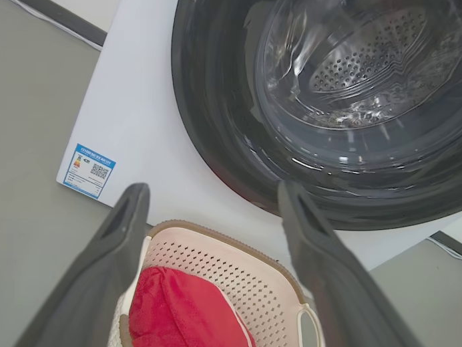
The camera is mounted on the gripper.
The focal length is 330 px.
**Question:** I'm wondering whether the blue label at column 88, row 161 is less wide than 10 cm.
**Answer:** yes

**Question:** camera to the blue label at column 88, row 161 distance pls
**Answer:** approximately 22.1 in

